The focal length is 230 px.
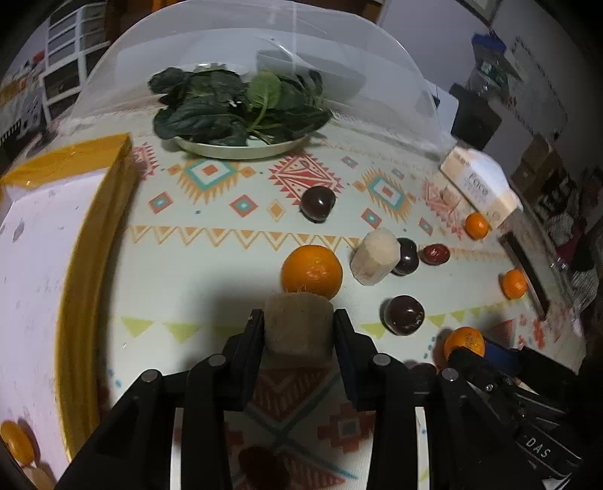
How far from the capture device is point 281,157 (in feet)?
0.739

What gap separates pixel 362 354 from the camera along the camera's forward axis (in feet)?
0.271

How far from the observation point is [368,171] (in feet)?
0.824

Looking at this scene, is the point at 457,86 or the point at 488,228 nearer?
the point at 488,228

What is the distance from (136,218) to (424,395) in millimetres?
208

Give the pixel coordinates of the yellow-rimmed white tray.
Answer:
[94, 241]

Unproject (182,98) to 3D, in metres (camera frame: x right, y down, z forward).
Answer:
(-0.128, -0.172, 0.188)

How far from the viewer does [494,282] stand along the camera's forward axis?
0.207 m

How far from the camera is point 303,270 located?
125 millimetres

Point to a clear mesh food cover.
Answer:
[263, 48]

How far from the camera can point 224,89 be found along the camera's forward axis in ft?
0.556

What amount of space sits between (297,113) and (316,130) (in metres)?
0.031

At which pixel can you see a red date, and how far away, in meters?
[434, 254], 0.180 meters

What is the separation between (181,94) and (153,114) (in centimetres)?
10.3

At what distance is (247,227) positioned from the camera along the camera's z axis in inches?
6.59

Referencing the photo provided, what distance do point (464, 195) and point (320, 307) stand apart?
34.3 centimetres

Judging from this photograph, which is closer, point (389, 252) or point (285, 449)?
point (285, 449)

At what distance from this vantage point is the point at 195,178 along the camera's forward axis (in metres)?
0.184

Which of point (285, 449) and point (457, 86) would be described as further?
point (457, 86)

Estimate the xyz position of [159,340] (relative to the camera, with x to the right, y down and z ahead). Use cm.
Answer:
(-8.0, 4.9, 10.9)
